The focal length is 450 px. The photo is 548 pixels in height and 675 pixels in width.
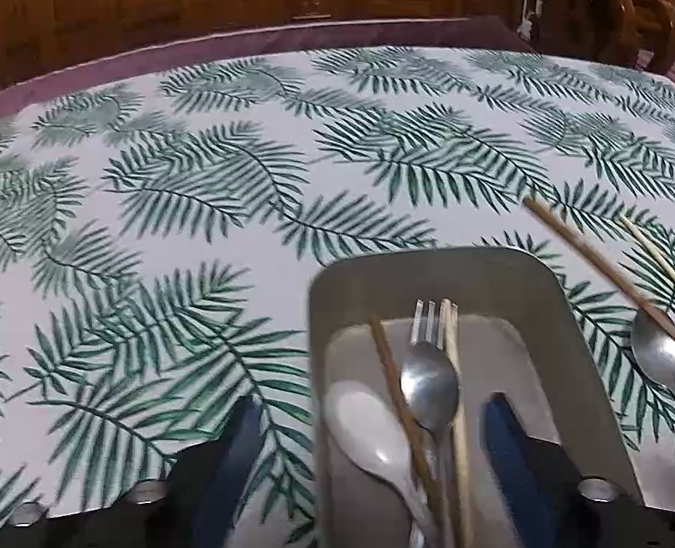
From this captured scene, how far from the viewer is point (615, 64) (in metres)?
0.659

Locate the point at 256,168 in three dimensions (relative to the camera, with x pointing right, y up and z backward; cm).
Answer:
(-7.0, 9.1, -37.3)

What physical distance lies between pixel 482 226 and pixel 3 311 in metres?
0.372

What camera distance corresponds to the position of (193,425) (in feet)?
0.710

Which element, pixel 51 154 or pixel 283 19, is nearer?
pixel 51 154

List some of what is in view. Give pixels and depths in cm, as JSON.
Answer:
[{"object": "grey tray", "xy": [506, 276], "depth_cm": 22.5}, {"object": "fork", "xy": [427, 316], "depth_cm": 23.5}, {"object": "white spoon", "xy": [375, 436], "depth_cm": 19.1}, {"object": "metal spoon", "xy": [430, 378], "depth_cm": 20.7}]

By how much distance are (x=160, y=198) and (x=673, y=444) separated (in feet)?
1.341

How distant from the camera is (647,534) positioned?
5.9cm

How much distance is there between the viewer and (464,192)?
0.337 meters

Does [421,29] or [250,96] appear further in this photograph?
[421,29]

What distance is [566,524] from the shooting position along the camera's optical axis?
6.8 centimetres

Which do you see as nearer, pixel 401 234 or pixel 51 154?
pixel 401 234

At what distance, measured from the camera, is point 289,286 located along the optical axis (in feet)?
0.917

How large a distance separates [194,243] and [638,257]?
1.091 ft

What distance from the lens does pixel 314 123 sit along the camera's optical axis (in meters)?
0.426

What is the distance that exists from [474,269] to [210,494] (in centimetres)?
18.1

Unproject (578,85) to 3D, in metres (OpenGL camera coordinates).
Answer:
(0.328, 0.267, -0.514)

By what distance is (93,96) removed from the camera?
1.804ft
